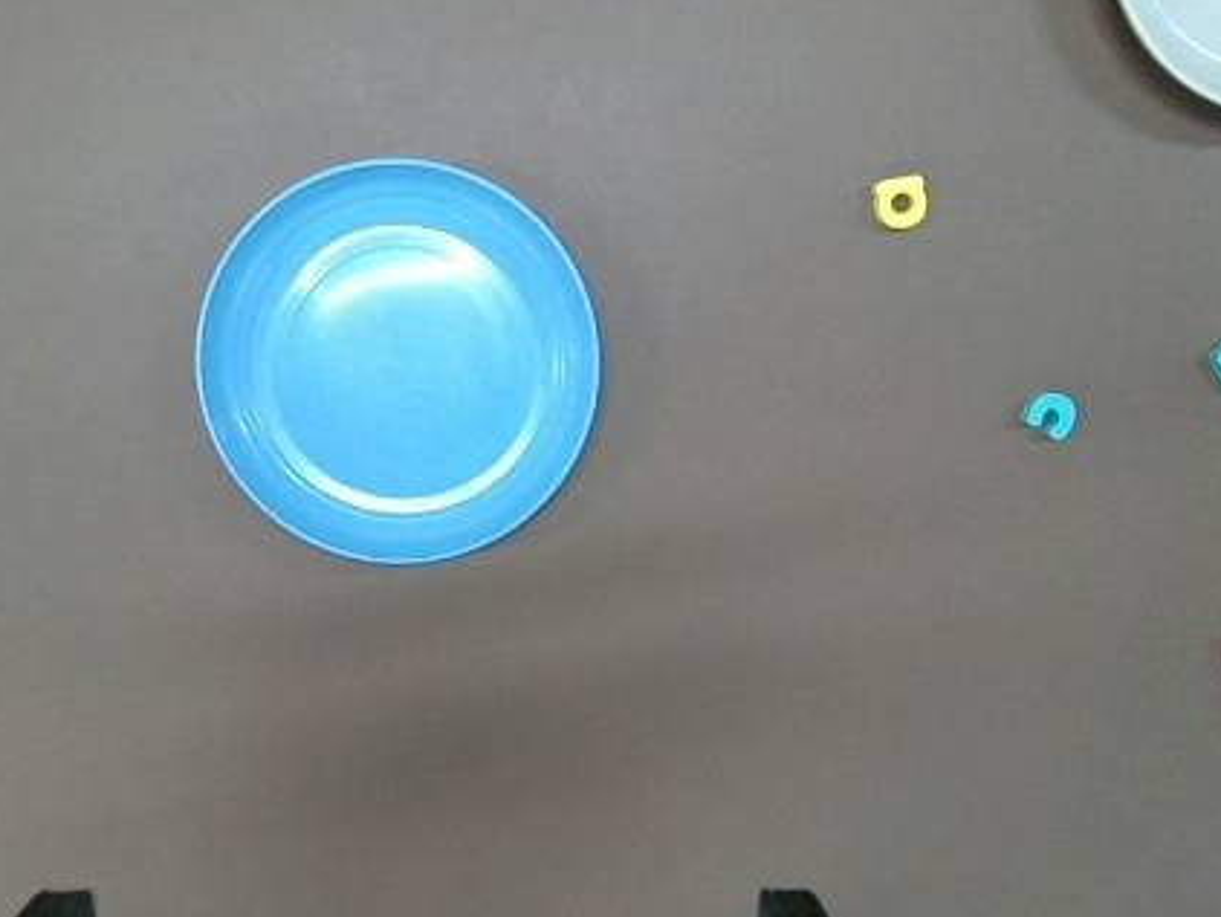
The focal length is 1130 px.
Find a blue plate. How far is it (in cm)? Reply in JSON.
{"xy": [397, 348], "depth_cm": 56.2}
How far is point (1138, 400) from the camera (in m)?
0.585
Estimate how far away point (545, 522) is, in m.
0.586
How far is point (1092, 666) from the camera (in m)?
0.606
